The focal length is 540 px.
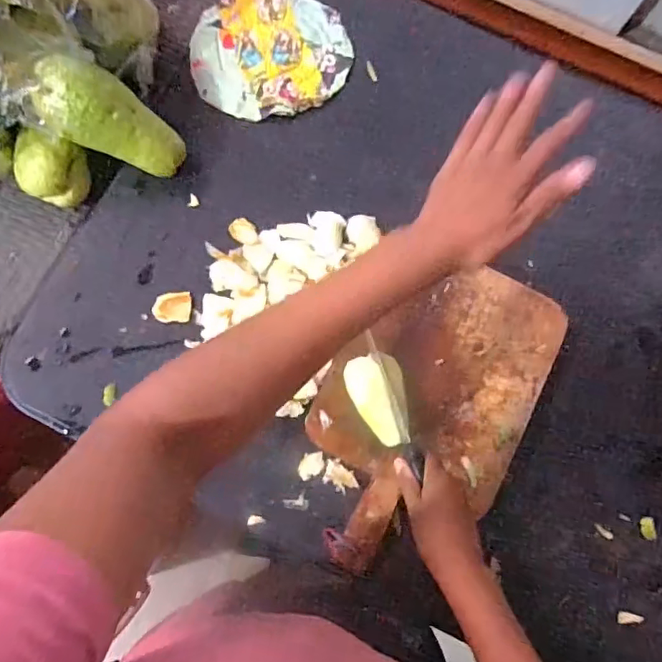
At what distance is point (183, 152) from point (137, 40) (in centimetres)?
16.1

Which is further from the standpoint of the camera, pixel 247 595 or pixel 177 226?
pixel 177 226

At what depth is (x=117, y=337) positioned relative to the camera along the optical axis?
64.8 centimetres

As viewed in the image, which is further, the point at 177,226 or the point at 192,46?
the point at 192,46

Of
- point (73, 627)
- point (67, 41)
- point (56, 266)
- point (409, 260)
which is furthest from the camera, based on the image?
point (56, 266)

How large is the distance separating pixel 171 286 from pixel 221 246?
0.264ft

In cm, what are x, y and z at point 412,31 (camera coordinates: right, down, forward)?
(11.3, -42.0, 78.0)

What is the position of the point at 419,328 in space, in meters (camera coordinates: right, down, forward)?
(0.106, -0.002, 0.650)

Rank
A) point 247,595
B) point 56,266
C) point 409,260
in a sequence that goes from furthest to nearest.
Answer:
point 56,266 → point 247,595 → point 409,260

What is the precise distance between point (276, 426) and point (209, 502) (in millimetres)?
116

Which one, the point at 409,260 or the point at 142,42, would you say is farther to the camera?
the point at 142,42

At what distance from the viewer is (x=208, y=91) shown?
729 mm

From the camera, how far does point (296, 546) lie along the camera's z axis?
59.3 centimetres

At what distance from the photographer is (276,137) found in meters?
0.727

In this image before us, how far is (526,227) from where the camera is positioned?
1.253 ft

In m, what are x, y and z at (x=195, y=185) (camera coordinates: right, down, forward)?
(-0.176, -0.188, 0.700)

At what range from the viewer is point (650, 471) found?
0.669m

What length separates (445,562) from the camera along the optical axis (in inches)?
18.72

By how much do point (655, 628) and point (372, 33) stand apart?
85.0cm

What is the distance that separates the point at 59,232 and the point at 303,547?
0.501 metres

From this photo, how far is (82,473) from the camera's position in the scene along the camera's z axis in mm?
273

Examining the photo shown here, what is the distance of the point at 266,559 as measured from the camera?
581 millimetres

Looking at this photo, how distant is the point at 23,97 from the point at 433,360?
1.798ft
